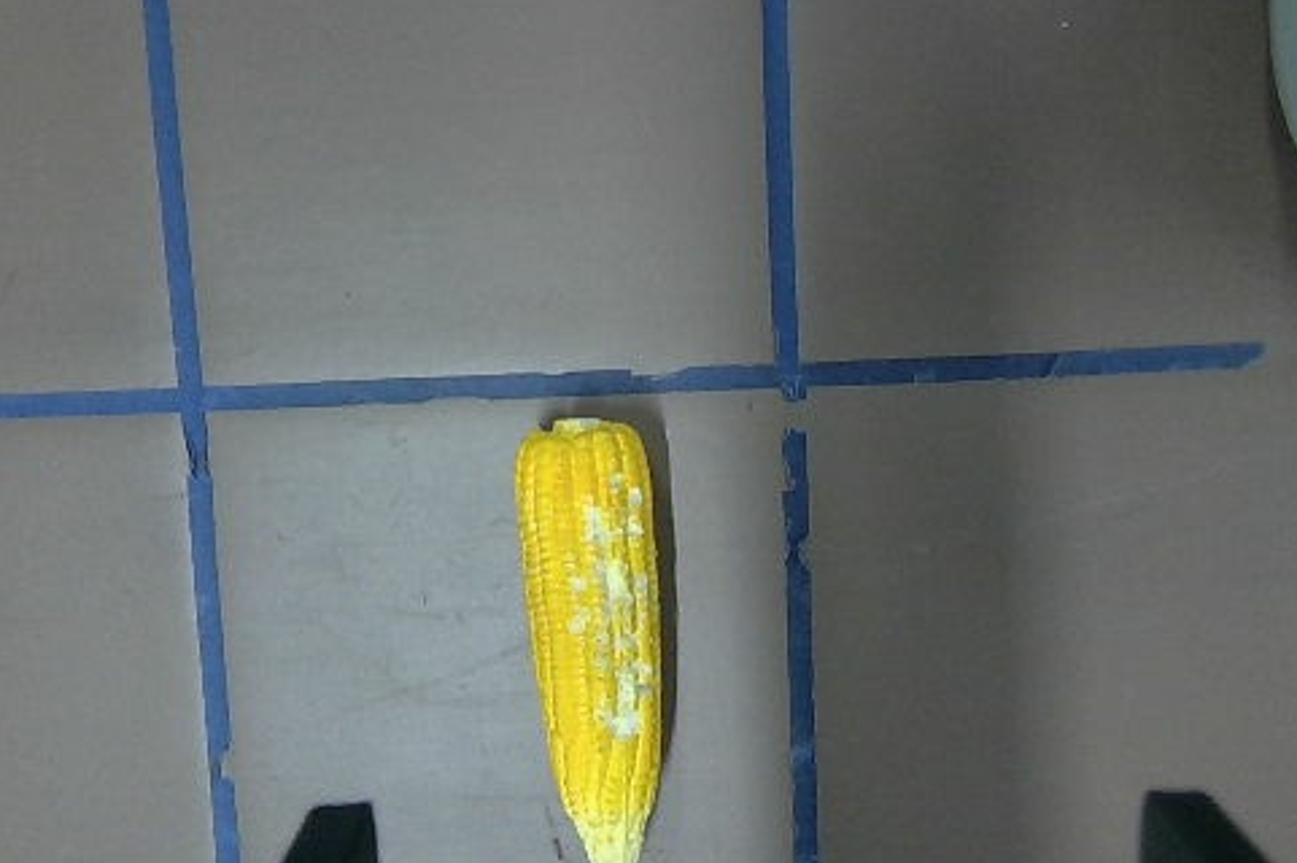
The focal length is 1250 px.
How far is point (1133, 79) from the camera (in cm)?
48.1
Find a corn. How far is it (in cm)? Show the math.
Position in the image: (586, 543)
Opposite edges: (534, 655), (658, 646)
Apparent span = √((658 − 534)² + (655 − 646)²) = 124 px
Real span ≈ 4.7 cm
Depth = focal length × real span / apparent span = 1250 × 4.7 / 124 = 47.4 cm
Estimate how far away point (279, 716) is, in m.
0.519
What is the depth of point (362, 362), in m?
0.502
